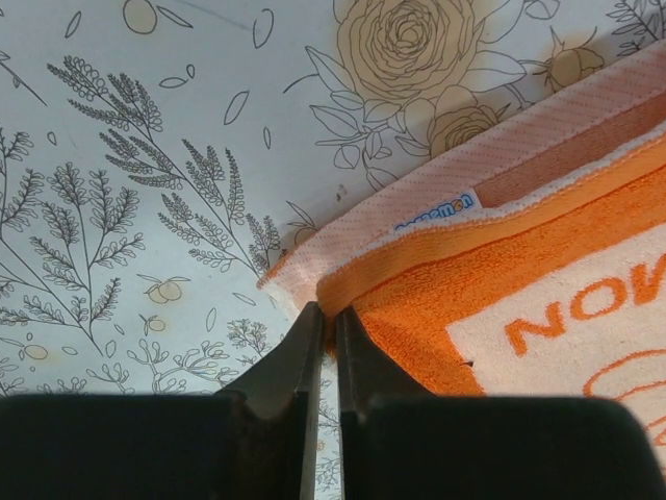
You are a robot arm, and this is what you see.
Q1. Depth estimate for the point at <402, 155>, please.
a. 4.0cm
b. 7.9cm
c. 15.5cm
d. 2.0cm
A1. c

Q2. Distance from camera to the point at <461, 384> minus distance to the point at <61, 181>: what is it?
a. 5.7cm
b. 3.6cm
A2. b

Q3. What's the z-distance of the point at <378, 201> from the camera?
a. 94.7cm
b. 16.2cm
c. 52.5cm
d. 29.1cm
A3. b

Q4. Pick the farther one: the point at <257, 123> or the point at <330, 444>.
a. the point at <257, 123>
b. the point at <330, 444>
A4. b

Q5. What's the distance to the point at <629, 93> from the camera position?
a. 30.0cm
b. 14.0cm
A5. b

